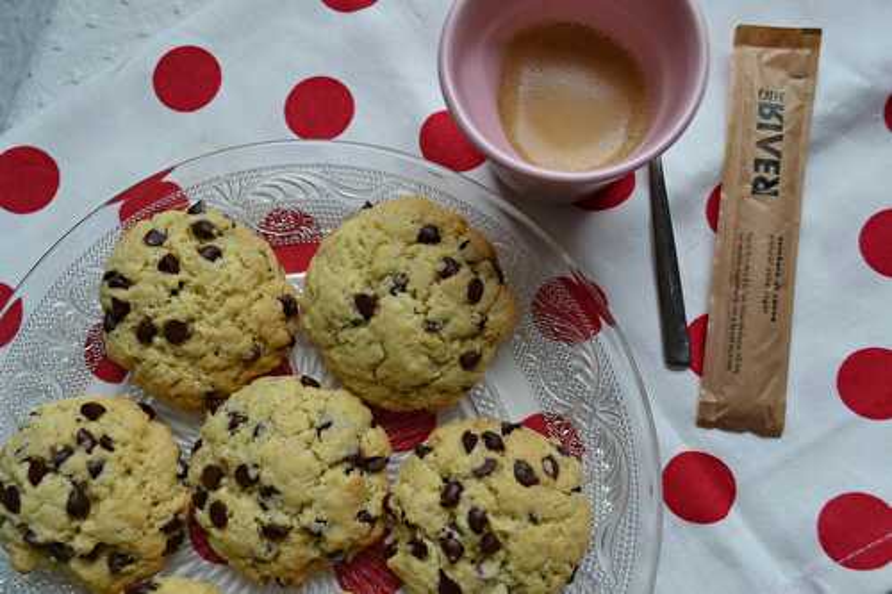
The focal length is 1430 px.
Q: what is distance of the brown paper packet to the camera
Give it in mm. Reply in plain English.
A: Maybe 445 millimetres.
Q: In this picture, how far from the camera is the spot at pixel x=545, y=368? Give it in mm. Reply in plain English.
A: It's 433 millimetres away.
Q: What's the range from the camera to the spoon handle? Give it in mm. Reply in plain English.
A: Approximately 442 millimetres.
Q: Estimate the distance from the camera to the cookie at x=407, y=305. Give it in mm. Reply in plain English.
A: Around 410 millimetres.
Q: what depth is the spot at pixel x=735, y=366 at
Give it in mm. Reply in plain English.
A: The camera is 440 millimetres from the spot at pixel x=735, y=366.
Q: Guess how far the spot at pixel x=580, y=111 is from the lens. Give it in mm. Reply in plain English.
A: 422 millimetres.
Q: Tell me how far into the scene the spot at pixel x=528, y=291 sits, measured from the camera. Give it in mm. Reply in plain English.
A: About 435 millimetres from the camera.
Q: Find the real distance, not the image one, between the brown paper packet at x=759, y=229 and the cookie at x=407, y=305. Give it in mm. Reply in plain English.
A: Somewhere around 117 millimetres.
